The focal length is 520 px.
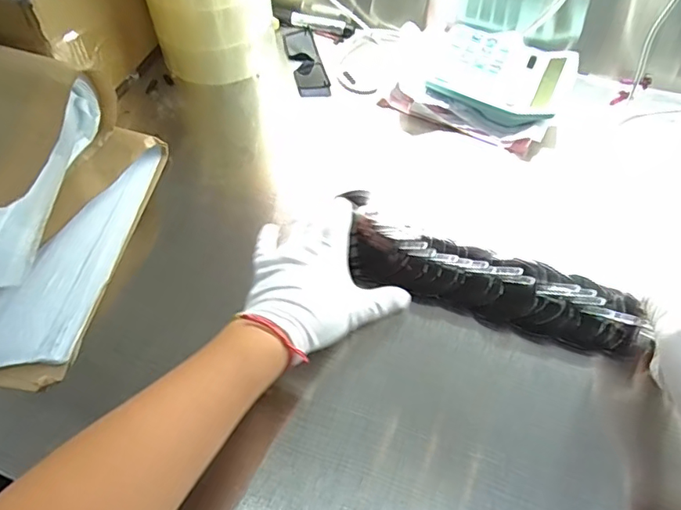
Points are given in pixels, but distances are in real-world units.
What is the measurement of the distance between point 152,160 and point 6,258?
0.165 metres

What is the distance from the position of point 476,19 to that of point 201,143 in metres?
0.373

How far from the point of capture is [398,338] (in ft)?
1.370

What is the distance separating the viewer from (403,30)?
1.997ft

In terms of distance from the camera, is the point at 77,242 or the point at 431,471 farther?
the point at 77,242

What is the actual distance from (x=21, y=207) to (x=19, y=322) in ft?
0.304

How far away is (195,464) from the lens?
0.993 feet

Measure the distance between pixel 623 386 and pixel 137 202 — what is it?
1.508 feet

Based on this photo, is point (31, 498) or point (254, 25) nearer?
point (31, 498)

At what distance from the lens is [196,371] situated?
1.037ft

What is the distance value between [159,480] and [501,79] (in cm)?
50.6

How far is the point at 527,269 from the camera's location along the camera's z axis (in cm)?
43.0

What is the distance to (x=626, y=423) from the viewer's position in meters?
0.405

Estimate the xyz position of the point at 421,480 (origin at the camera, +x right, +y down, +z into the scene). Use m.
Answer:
(0.055, 0.154, 0.352)

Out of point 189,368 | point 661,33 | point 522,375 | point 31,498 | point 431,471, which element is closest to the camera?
point 31,498

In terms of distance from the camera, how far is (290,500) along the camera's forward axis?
343mm

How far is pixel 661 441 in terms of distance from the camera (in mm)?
399

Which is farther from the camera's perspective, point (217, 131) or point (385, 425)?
point (217, 131)

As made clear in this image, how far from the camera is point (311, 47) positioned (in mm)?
653

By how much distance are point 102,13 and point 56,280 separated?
29.4cm

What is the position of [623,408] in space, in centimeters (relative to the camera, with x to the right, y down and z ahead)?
(22.4, 12.2, 40.9)

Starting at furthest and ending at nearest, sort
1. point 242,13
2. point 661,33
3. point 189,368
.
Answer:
point 661,33
point 242,13
point 189,368

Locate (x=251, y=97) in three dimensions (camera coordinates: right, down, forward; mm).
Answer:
(-109, -194, 633)
